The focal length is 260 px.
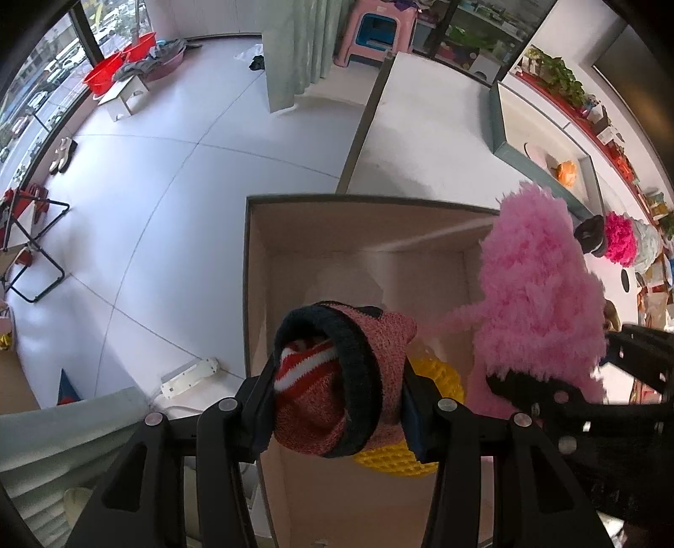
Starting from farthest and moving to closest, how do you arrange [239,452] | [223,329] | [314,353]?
[223,329] > [314,353] > [239,452]

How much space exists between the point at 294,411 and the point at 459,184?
12.00 inches

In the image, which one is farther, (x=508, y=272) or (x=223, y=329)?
(x=223, y=329)

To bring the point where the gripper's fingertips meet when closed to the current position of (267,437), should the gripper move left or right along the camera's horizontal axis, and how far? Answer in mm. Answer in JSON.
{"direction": "left", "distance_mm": 24}

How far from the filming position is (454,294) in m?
0.244

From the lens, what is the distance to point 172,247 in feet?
2.493

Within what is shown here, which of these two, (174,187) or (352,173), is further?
(174,187)

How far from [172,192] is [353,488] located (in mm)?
1050

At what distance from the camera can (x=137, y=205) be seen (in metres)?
0.772

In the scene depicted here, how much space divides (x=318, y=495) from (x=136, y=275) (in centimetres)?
92.3

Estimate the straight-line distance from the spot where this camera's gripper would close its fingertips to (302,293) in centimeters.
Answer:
10.2

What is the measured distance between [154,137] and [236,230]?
749mm

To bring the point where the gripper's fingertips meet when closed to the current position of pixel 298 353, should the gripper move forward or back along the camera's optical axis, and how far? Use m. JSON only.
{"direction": "back", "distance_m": 0.042}

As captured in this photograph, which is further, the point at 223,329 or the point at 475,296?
the point at 223,329

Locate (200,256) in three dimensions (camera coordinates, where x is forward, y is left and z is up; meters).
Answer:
(0.766, 0.458, 0.104)

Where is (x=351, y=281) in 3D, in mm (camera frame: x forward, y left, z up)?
(231, -10, 6)

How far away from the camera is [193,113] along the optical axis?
880 millimetres

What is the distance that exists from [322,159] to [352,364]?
0.948m

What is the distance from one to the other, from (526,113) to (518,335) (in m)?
0.532

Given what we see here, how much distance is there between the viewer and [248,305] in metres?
0.130

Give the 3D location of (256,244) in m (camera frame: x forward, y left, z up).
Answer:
(0.160, 0.053, 0.028)

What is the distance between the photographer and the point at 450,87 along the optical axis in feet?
1.060

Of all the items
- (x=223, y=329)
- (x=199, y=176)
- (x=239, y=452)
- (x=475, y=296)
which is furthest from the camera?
(x=199, y=176)

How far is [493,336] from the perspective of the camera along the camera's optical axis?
102 mm

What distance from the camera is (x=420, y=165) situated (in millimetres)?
273

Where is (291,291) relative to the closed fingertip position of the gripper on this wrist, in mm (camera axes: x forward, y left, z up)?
(91, 41, 32)

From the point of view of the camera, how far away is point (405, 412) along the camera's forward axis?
8.1 cm
